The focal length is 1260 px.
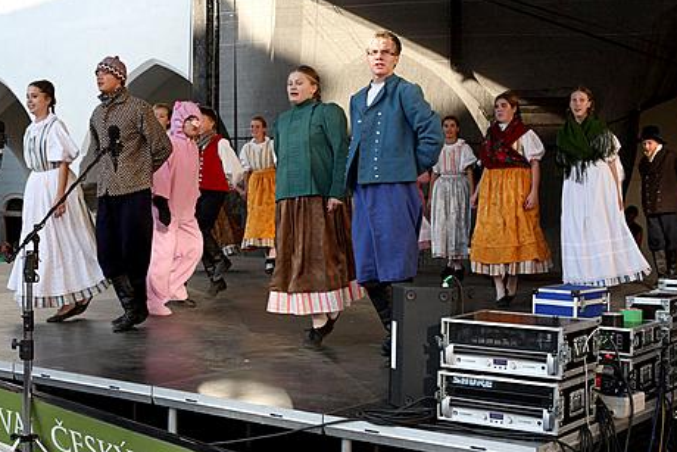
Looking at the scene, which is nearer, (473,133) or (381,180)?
(381,180)

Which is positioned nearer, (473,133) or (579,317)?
(579,317)

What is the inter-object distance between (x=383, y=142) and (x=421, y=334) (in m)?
1.47

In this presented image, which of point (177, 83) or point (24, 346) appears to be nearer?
point (24, 346)

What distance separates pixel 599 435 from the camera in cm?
476

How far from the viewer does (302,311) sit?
6542mm

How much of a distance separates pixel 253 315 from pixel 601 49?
15.8 feet

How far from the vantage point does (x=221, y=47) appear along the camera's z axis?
13.4m

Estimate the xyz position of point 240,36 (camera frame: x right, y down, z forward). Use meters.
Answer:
(-1.04, -2.02, 13.32)

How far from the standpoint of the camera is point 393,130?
6084 mm

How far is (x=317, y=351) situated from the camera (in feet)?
21.3

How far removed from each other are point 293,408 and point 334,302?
5.50 feet

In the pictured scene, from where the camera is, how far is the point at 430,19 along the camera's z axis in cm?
1209

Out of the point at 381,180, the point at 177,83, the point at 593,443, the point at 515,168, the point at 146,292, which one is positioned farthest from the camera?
the point at 177,83

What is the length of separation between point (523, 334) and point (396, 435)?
59 centimetres

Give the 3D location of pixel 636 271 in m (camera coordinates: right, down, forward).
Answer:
(1.92, 0.29, 8.26)

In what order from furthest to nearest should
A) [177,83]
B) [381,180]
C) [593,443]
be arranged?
[177,83], [381,180], [593,443]

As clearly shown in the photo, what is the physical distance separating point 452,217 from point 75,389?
5481 millimetres

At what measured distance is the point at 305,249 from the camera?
21.4ft

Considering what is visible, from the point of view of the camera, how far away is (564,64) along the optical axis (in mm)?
11410

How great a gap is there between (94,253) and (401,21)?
18.9 ft

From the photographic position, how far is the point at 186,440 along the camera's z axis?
465 cm

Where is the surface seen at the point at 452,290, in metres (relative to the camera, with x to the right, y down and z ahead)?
(0.43, 0.25, 4.83)
